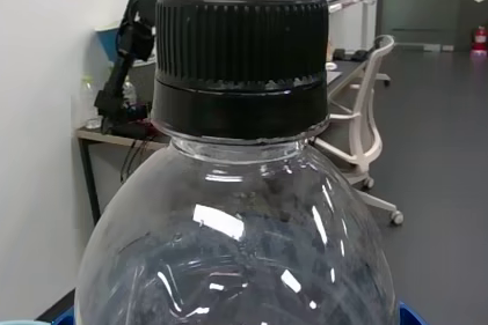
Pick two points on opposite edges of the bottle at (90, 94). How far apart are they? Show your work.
Real size ≈ 21.2 cm
Edge pixels: (90, 76), (90, 128)
Apparent size = 128 − 76 = 52 px
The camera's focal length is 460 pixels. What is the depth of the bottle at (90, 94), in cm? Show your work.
Distance from the camera = focal length × real size ÷ apparent size = 460 × 21.2 ÷ 52 = 187.5 cm
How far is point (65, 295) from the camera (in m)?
1.866
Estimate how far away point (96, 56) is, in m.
1.863
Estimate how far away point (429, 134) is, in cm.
340.9
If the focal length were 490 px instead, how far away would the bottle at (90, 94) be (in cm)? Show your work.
Distance from the camera = focal length × real size ÷ apparent size = 490 × 21.2 ÷ 52 = 199.8 cm
